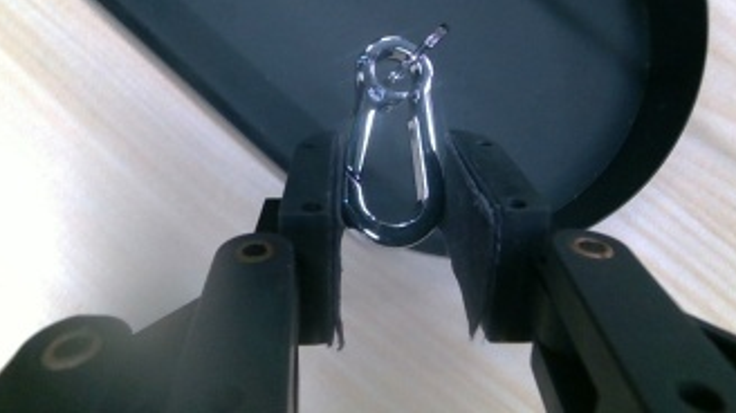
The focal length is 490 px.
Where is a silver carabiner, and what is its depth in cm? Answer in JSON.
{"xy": [384, 93], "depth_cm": 10.5}
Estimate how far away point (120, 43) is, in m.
0.186
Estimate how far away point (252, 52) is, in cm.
18.6
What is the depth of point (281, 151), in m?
0.185
